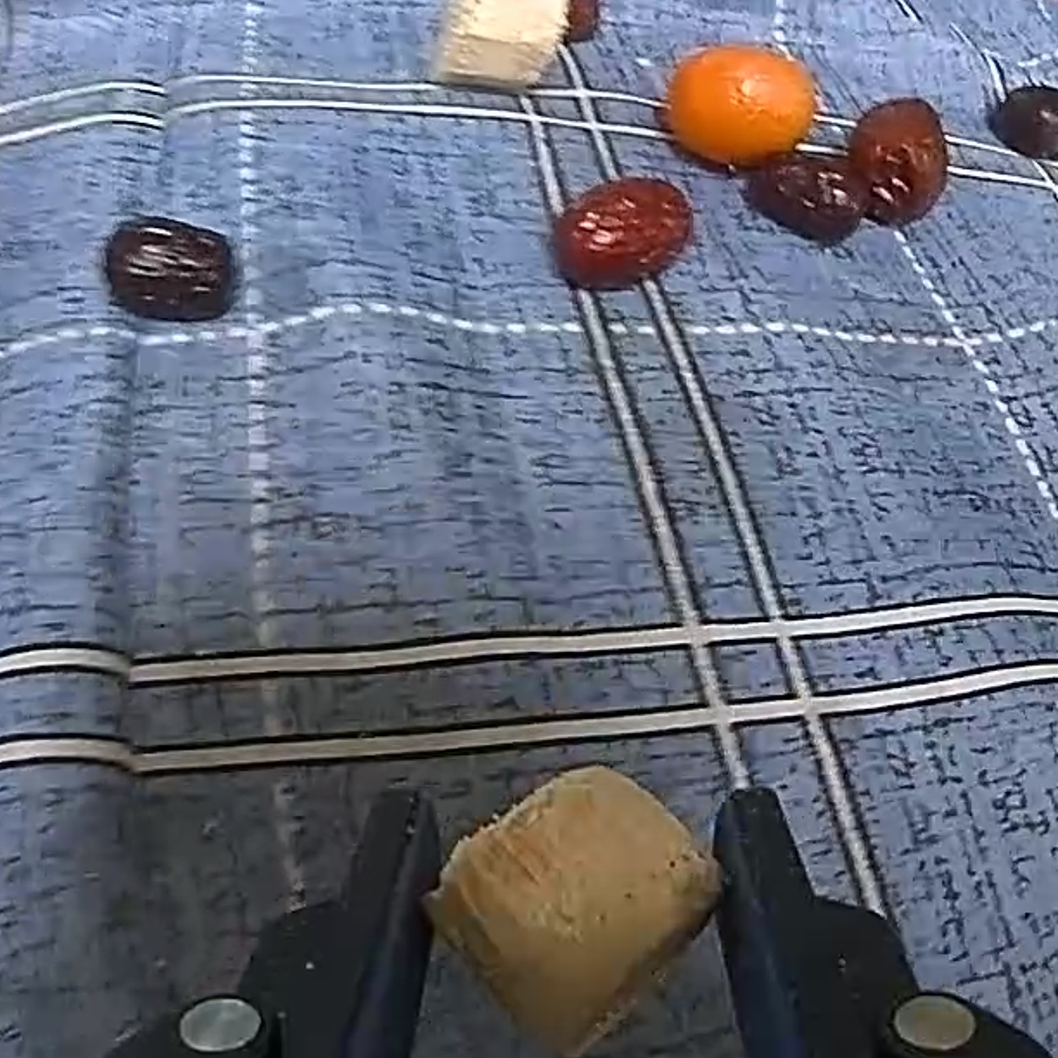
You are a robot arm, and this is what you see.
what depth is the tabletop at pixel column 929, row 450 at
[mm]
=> Maybe 207 mm.
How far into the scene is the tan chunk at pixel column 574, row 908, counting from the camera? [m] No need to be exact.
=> 0.10 m, roughly.
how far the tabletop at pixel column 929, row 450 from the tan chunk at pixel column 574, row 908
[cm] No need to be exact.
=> About 14 cm, straight-line.
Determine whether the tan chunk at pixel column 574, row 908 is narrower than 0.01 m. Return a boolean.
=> false
